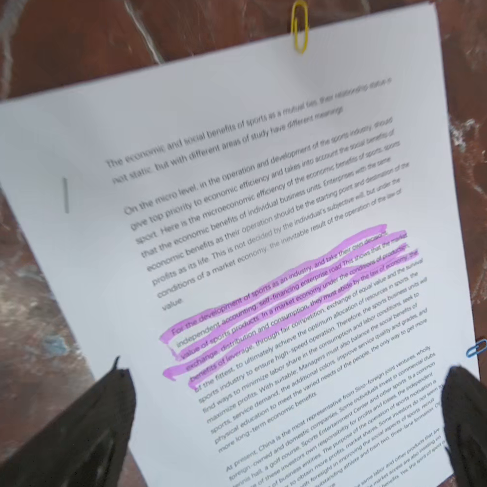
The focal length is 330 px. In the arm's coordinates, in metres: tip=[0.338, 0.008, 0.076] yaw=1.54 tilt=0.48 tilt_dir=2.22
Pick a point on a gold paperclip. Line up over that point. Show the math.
Gold paperclip: at (301, 2)
Going straight down, the gripper lands at: (229, 284)
Offset right in the picture ~ 0.038 m
Offset up in the picture ~ 0.124 m
Picture right, in the arm's axes = (cos(yaw), sin(yaw)) = (cos(1.54), sin(1.54)) = (0.031, 1.000)
Picture up, in the arm's axes = (-sin(yaw), cos(yaw)) = (-1.000, 0.031)
Move = offset right * picture right + offset up * picture up = 0.038 * (0.031, 1.000) + 0.124 * (-1.000, 0.031) = (-0.123, 0.042) m
Target = tip + move = (0.338, 0.008) + (-0.123, 0.042) = (0.215, 0.050) m
Length of the move = sqrt((-0.123)**2 + 0.042**2) = 0.130 m
Lined up before moving (within 0.02 m)? 0.130 >= 0.02, so no
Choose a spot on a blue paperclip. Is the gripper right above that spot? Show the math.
Blue paperclip: at (480, 346)
Going straight down, the gripper lands at: (229, 284)
Offset right in the picture ~ 0.177 m
Offset up in the picture ~ -0.074 m
Picture right, in the arm's axes = (cos(yaw), sin(yaw)) = (cos(1.54), sin(1.54)) = (0.031, 1.000)
Picture up, in the arm's axes = (-sin(yaw), cos(yaw)) = (-1.000, 0.031)
Move = offset right * picture right + offset up * picture up = 0.177 * (0.031, 1.000) + (-0.074) * (-1.000, 0.031) = (0.079, 0.175) m
Target = tip + move = (0.338, 0.008) + (0.079, 0.175) = (0.417, 0.183) m
Length of the move = sqrt(0.079**2 + 0.175**2) = 0.192 m
Lined up (within 0.02 m)? 0.192 >= 0.02, so no
